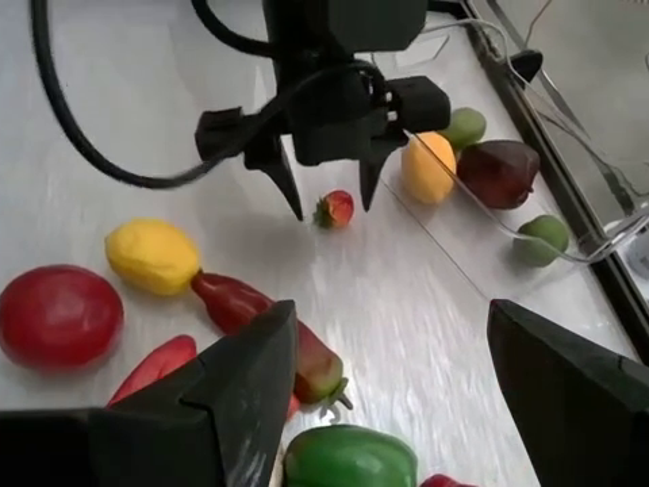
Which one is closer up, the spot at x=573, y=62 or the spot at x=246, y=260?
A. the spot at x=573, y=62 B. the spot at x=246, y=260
B
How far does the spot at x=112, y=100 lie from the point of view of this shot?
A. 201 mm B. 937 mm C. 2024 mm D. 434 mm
D
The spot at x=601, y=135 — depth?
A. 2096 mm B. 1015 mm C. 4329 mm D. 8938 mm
A
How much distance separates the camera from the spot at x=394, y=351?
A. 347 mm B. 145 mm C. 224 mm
A
